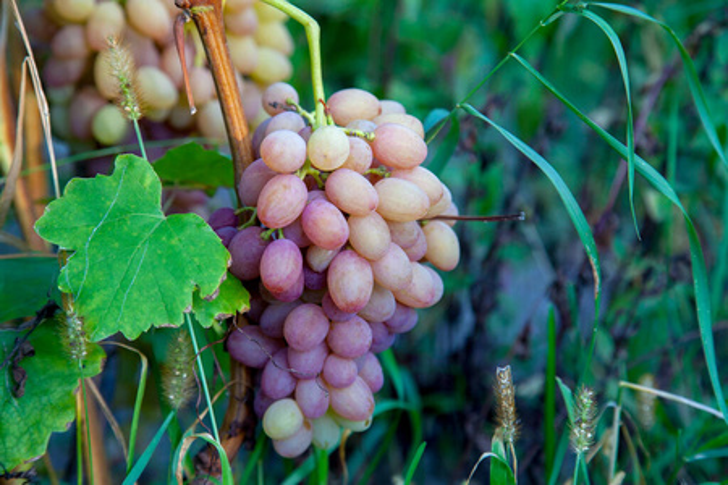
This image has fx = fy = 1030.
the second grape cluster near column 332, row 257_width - 10 centimetres
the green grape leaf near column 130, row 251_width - 7 centimetres
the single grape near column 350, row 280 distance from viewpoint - 40 centimetres
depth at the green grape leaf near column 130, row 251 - 40 centimetres
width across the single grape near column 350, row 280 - 2 centimetres
